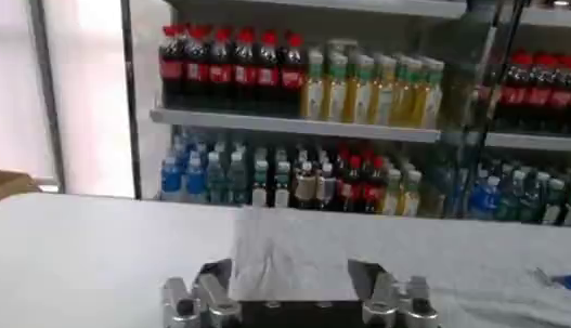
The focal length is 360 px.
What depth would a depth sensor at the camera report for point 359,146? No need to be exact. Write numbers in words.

one hundred thirty centimetres

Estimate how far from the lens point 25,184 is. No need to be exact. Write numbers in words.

one hundred fifty-six centimetres

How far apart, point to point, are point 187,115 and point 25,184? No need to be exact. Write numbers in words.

one hundred five centimetres

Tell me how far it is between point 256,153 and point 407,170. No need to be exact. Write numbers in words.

fifty-one centimetres

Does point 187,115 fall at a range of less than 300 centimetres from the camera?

yes

